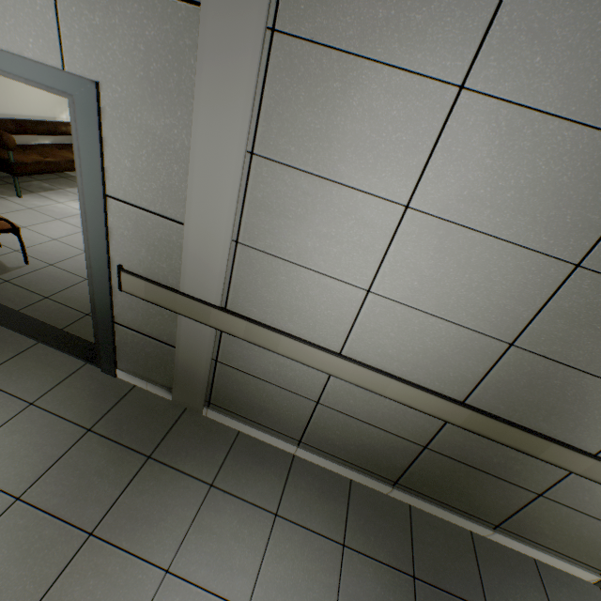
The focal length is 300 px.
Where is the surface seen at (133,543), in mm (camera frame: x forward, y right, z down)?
(1775, -985, 1434)

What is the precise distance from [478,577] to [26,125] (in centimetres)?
834

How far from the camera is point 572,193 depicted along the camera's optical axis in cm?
126

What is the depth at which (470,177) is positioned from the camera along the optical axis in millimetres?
1326

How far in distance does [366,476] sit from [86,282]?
368cm

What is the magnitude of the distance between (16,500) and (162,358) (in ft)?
3.69

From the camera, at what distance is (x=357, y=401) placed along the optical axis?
2.09 metres

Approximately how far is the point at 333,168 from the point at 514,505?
2623 mm

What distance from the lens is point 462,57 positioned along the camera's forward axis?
3.80 feet

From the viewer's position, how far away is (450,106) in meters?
1.23

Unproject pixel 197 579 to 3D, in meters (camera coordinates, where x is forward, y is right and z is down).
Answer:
(1.72, -0.59, 1.60)

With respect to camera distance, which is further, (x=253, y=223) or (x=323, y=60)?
(x=253, y=223)

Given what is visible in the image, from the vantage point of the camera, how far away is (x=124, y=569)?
1675 millimetres

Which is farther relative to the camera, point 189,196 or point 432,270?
point 189,196

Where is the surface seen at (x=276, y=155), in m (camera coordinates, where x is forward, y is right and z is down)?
(1.49, -0.12, -0.72)

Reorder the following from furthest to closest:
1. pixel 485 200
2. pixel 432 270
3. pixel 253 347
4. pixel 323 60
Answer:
pixel 253 347
pixel 432 270
pixel 485 200
pixel 323 60

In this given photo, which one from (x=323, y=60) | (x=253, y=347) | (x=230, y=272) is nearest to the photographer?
(x=323, y=60)

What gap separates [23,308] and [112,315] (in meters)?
1.51

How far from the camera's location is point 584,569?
2.26 metres

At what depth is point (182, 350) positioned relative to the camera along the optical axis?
7.45ft

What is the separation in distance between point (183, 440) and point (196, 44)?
251 centimetres

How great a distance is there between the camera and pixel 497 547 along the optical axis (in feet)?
7.61

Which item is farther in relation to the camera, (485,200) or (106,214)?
(106,214)
